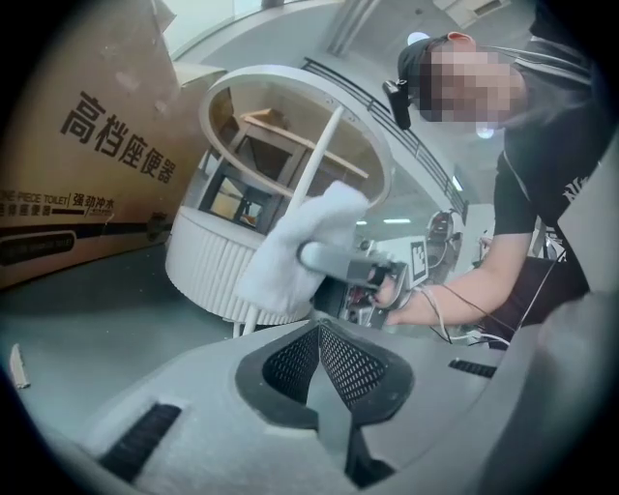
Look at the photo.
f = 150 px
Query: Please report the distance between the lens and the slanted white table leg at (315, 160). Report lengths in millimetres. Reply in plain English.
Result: I'd estimate 149 mm.
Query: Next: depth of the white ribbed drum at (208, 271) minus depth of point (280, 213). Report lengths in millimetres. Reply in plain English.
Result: Estimated -537 mm.
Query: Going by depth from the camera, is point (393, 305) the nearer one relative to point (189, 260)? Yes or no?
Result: yes
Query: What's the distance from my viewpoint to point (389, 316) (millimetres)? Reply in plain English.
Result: Its depth is about 191 mm.
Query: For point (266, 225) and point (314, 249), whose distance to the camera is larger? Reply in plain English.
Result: Point (266, 225) is farther.
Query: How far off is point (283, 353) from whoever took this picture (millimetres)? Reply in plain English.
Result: The camera is 64 mm from point (283, 353).
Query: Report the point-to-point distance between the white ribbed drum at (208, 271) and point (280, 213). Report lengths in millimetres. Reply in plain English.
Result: roughly 579 mm
